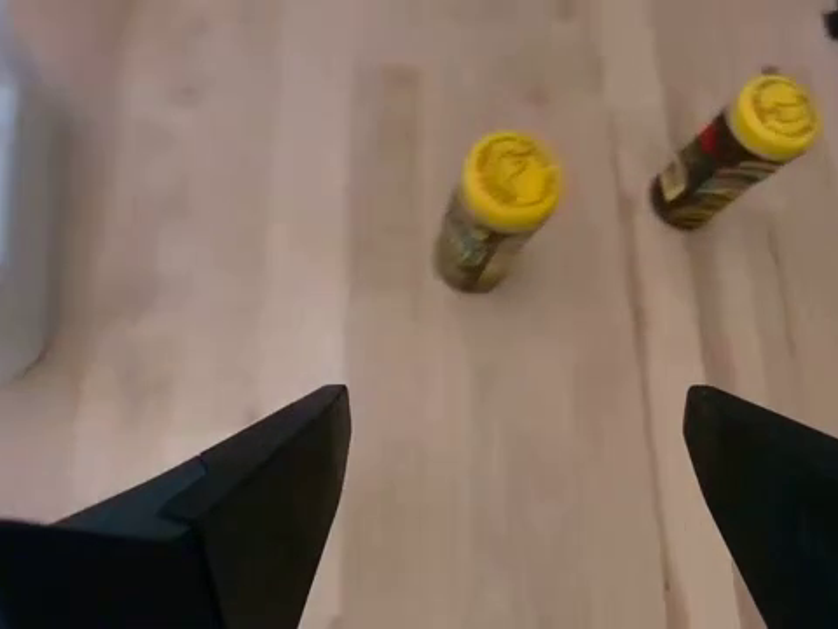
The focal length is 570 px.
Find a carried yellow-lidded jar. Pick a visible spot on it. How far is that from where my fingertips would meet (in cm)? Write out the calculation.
Where the fingertips would meet: pixel (518, 419), depth ≈ 11.0 cm
Carried yellow-lidded jar: pixel (505, 194), depth ≈ 26.3 cm
Forward = object depth - fingertip depth = 26.3 - 11.0 = 15.3 cm
Right of the fingertips ≈ 0.8 cm
Down from the fingertips ≈ -7.7 cm
Straight-line distance = √(forward² + right² + down²) = √(15.3² + 0.8² + (-7.7)²) = 17.1 cm
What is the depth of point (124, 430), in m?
0.304
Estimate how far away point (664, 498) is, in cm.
34.9
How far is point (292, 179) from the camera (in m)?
0.361
